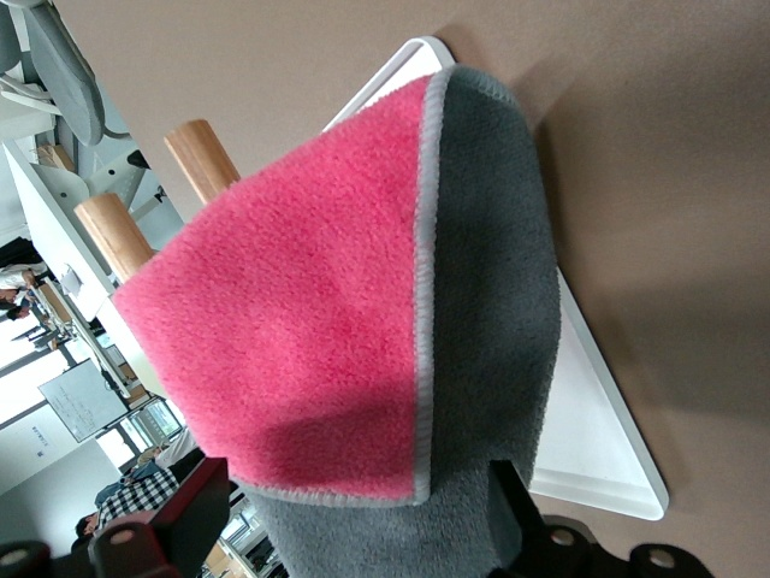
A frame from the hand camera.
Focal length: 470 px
Question: gripper to the cloth at (313, 325): go left or go right?
A: left
B: right
Answer: A: left

Question: Tool frame: the cloth at (313, 325)'s up/down offset from the tool axis?
A: up 2.1 in
B: down 2.1 in
Answer: A: up 2.1 in

